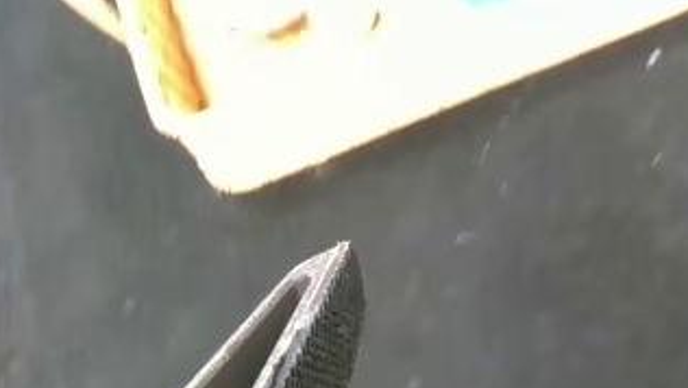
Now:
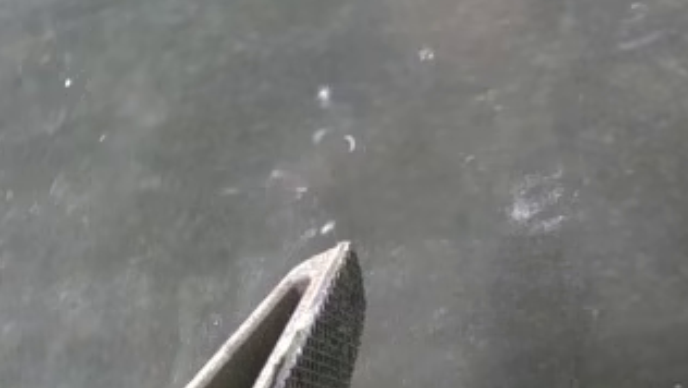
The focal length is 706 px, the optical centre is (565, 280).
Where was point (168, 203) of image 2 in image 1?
out of view
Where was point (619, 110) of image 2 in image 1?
out of view
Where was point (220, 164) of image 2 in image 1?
out of view
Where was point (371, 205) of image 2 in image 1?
out of view
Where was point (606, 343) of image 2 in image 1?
out of view
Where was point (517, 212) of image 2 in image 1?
out of view
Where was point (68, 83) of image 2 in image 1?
out of view
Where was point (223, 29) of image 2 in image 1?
out of view
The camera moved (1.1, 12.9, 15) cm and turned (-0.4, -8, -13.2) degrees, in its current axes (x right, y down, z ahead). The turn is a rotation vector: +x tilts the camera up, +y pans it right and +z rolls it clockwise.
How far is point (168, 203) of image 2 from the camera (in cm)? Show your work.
Same point in image 1: out of view, so can't triangulate
Depth ≈ 24.9 cm
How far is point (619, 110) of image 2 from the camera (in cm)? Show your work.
Same point in image 1: out of view, so can't triangulate
Depth ≈ 25.0 cm
